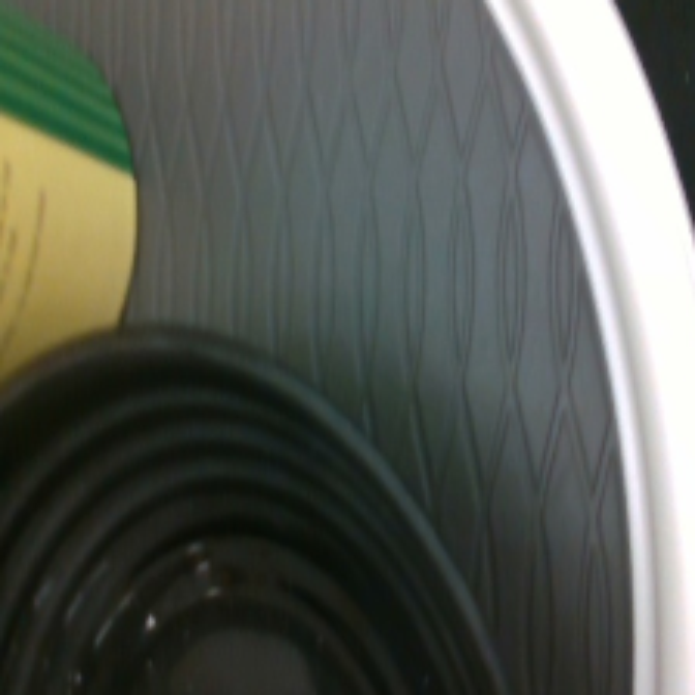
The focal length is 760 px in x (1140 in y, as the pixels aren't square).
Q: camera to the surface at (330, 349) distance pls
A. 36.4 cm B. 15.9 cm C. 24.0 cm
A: B.
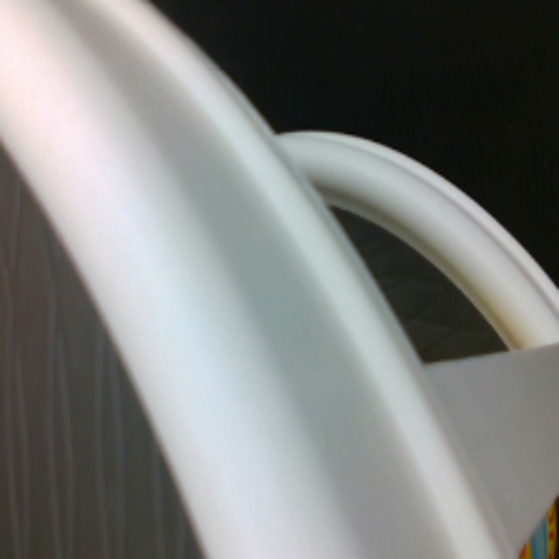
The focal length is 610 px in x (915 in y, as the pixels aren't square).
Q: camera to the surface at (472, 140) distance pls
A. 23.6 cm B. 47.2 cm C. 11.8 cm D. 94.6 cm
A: A.
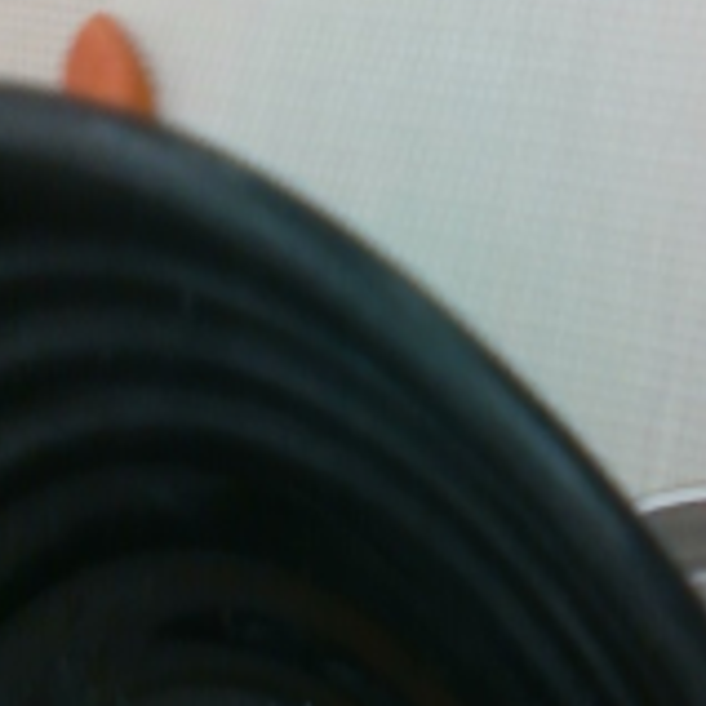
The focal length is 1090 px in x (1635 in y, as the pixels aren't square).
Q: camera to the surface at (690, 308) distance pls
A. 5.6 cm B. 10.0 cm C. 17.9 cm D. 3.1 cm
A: C.
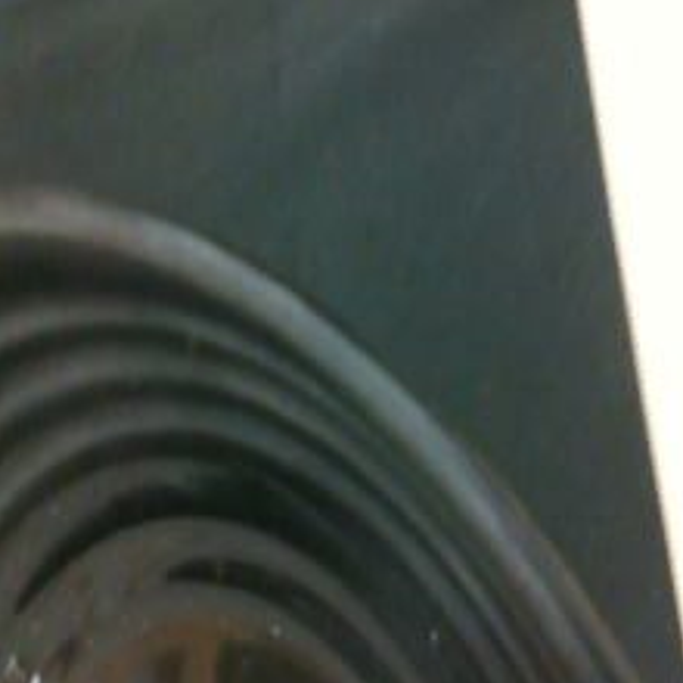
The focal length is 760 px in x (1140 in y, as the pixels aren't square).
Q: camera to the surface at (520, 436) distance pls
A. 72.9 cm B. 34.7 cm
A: B.
